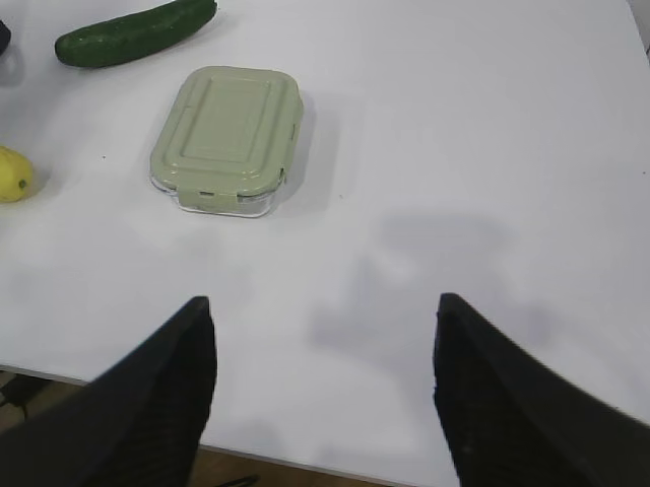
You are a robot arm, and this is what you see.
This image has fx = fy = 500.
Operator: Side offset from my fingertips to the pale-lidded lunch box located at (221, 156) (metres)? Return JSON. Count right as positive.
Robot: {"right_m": -0.072}
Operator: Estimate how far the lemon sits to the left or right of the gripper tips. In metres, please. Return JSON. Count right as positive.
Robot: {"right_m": -0.240}
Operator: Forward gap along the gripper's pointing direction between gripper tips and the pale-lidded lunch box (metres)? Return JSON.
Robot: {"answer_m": 0.270}
